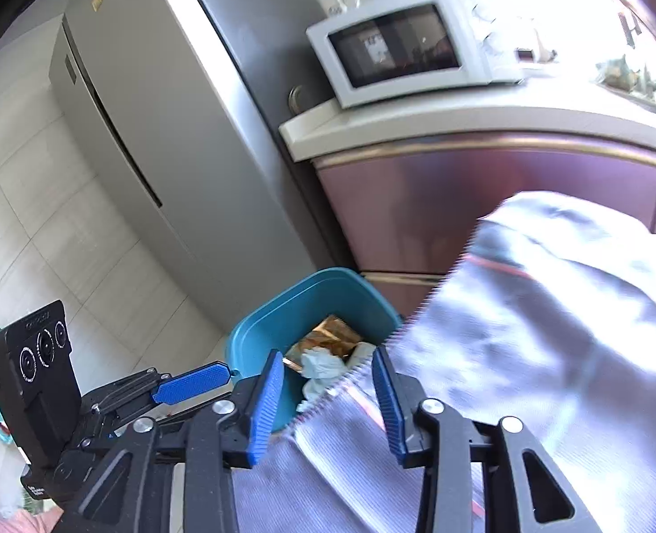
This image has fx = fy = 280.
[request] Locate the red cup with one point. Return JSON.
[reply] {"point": null}
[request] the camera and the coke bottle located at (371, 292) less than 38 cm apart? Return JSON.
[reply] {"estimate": null}
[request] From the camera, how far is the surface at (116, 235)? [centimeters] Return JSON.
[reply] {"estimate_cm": 101.2}
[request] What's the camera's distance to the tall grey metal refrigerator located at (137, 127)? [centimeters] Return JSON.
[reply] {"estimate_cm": 54.4}
